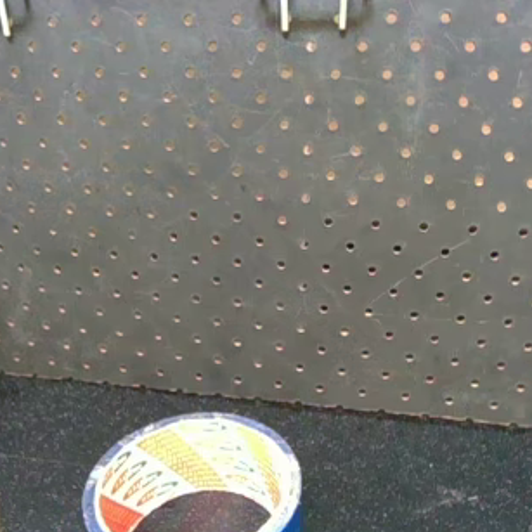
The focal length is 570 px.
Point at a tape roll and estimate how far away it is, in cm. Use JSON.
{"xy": [196, 456], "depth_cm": 28.3}
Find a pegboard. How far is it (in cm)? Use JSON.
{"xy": [458, 210], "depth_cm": 29.5}
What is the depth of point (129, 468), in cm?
26.0
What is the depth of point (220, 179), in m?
0.313
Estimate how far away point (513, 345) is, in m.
0.316
